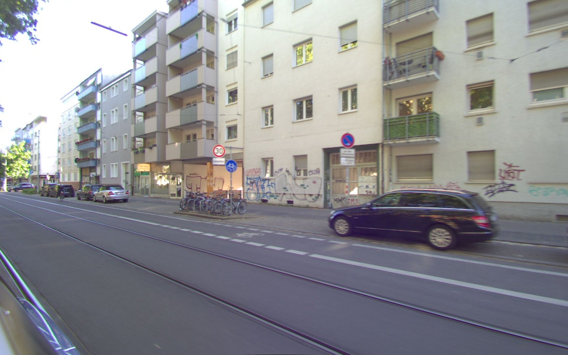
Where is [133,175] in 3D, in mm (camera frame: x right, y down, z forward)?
(-17152, -157, 34611)

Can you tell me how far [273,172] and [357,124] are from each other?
640 cm

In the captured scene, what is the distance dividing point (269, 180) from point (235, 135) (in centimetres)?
553

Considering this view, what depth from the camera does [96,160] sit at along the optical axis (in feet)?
143

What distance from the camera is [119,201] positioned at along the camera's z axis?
935 inches

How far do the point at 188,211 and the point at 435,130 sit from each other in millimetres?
12477

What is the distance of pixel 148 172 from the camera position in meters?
31.7

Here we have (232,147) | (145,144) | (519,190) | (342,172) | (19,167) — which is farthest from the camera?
(19,167)

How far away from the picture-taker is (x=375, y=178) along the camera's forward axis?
50.3 feet

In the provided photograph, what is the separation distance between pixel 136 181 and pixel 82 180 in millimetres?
20242

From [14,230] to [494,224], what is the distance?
1365cm

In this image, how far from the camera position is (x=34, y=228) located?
995 cm

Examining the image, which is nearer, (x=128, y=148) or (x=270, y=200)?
(x=270, y=200)

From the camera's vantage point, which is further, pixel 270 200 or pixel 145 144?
pixel 145 144

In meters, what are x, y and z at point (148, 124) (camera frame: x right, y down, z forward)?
(-12.87, -4.89, 28.87)

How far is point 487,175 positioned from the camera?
39.4ft

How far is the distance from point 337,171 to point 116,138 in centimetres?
3257

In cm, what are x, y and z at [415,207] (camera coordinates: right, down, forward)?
(353, 78, 766)

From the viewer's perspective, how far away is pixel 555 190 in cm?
1053

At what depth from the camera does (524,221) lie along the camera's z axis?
10830 millimetres

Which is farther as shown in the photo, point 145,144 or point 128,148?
point 128,148

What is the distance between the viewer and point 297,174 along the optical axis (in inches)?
733

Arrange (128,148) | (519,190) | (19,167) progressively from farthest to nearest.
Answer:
(19,167)
(128,148)
(519,190)
